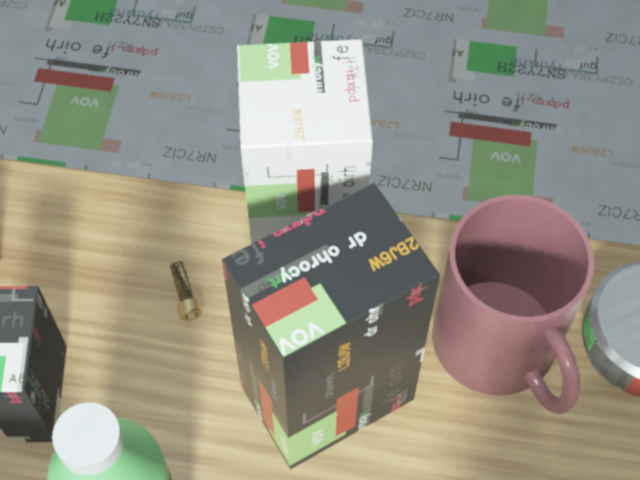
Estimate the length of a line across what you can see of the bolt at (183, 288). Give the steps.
Physical span ≈ 4.1 cm
Endpoints: (176, 261), (192, 319)
Span in the image = sqrt((192 - 176)^2 + (319 - 261)^2) = 60 px
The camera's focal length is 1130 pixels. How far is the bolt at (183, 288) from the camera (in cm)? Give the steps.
Depth = focal length * physical span / span in the image = 1130 * 4.1 / 60 = 77.2 cm
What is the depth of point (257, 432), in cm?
70.8
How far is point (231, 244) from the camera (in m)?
0.773
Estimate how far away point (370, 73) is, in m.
1.756
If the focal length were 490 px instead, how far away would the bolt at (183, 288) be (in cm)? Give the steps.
Depth = focal length * physical span / span in the image = 490 * 4.1 / 60 = 33.5 cm
